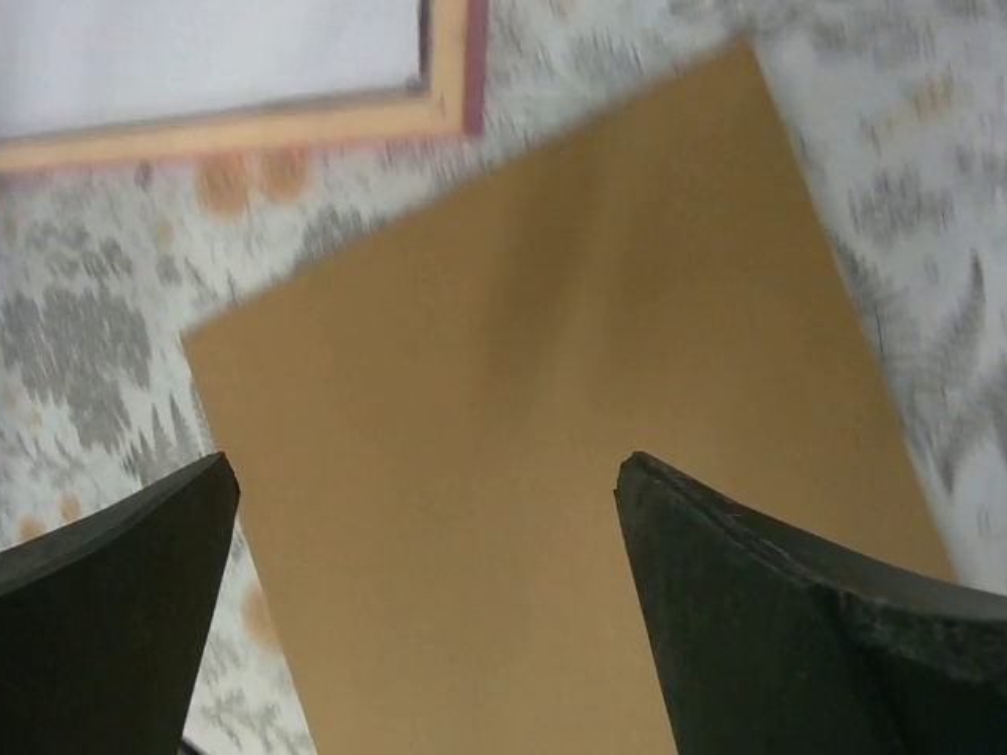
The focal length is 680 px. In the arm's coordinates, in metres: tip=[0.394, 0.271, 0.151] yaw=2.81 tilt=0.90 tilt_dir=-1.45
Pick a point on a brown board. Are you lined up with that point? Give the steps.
Brown board: pixel (590, 315)
Where the gripper would land if lowered straight down: (599, 399)
Offset right in the image ≈ -0.004 m
Offset up in the image ≈ 0.033 m
Image right, in the arm's axes = (cos(yaw), sin(yaw)) = (cos(2.81), sin(2.81)) = (-0.946, 0.326)
Image up, in the arm's axes = (-sin(yaw), cos(yaw)) = (-0.326, -0.946)
Move = offset right × image right + offset up × image up = -0.004 × (-0.946, 0.326) + 0.033 × (-0.326, -0.946) = (-0.007, -0.033) m
New position = tip + move = (0.394, 0.271) + (-0.007, -0.033) = (0.387, 0.238) m
Distance to move = √((-0.007)² + (-0.033)²) = 0.034 m
Lined up (within 0.02 m)? 0.034 ≥ 0.02, so no
